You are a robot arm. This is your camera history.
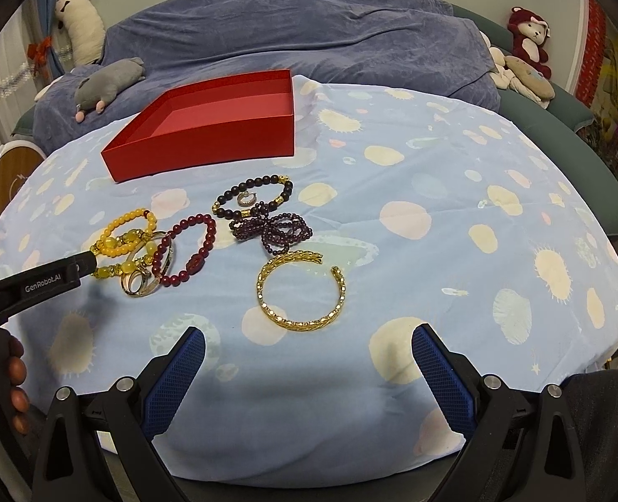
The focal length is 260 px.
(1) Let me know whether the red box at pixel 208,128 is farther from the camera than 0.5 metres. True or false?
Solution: False
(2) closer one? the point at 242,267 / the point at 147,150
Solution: The point at 242,267
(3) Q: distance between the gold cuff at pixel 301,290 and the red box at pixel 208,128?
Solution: ~0.189 metres
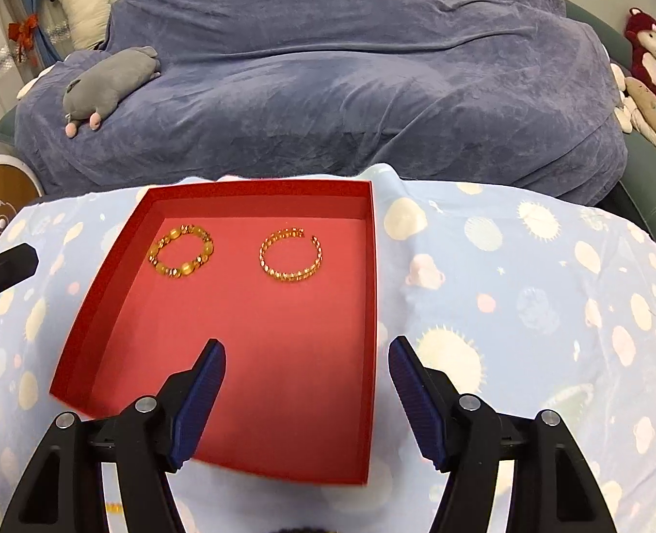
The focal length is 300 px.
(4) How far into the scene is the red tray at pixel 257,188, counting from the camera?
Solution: ~0.277 metres
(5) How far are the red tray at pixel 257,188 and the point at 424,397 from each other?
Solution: ~0.246 metres
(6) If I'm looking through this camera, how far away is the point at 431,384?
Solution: ~0.086 metres
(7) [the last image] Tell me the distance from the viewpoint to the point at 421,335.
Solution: ~0.214 metres
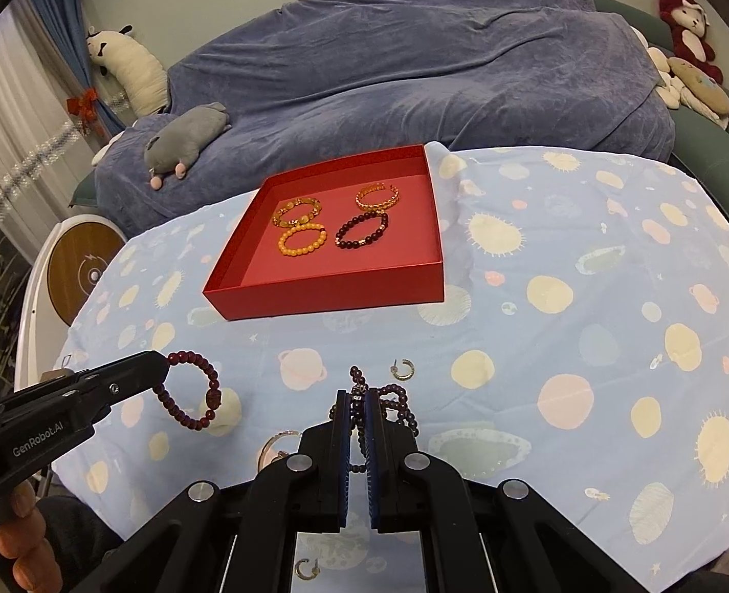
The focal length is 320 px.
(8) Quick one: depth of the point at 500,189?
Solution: ~0.371 metres
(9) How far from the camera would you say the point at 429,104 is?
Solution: ~0.778 metres
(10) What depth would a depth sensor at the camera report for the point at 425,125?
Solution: ~0.786 metres
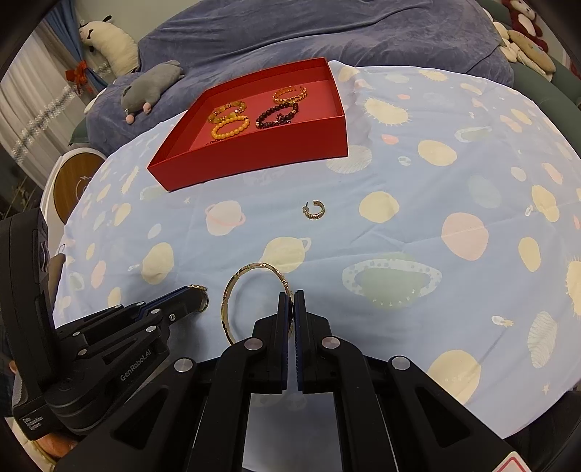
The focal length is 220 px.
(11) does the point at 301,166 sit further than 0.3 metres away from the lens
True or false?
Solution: False
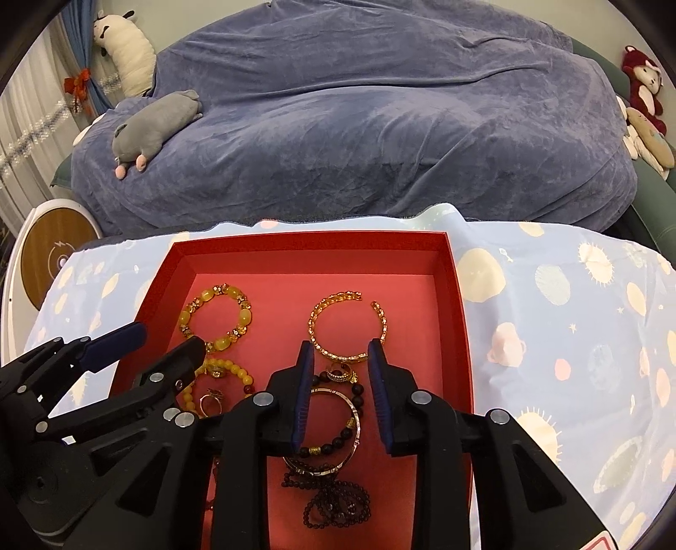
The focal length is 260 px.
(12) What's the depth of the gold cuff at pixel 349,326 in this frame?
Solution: ~0.194 metres
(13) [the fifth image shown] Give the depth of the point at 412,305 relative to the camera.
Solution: ~0.197 metres
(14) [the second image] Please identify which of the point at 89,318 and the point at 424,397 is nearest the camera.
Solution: The point at 424,397
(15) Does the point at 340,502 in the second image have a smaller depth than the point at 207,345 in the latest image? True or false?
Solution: True
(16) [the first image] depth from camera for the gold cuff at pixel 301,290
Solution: ~0.168 metres
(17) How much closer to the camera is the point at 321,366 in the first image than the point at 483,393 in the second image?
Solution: 0.057 metres
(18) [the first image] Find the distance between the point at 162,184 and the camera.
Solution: ~0.245 metres
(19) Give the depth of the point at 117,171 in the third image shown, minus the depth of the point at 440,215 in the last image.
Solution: 0.709 metres
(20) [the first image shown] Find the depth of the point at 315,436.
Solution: ~0.111 metres
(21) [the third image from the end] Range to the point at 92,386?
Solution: ~0.096 metres
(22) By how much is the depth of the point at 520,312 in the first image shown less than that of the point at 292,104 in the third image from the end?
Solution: 0.963 metres
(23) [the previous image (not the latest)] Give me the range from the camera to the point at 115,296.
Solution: ~0.211 metres
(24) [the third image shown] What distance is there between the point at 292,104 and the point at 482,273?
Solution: ~1.199 metres
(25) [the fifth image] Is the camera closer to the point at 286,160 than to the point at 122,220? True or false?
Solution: True
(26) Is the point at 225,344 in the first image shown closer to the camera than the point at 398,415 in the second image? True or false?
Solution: True
